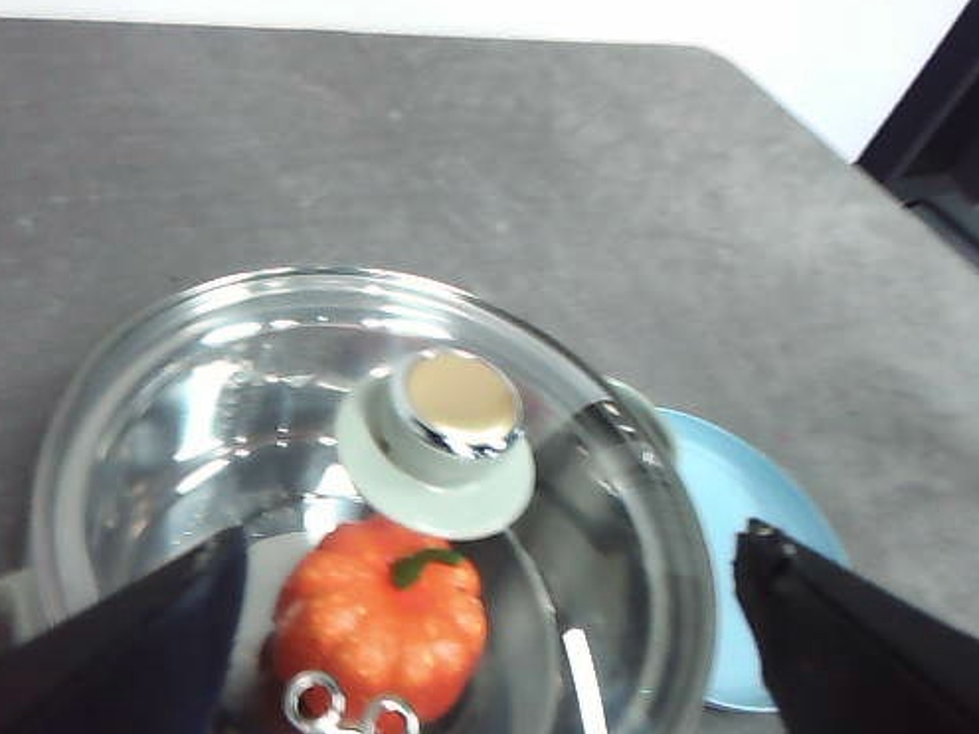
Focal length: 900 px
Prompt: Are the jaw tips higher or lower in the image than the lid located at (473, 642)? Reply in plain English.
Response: The jaw tips are higher in the image.

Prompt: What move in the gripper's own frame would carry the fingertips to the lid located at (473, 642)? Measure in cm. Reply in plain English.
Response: 0.8 centimeters to the left, 13.7 centimeters down and 15.9 centimeters forward to get there.

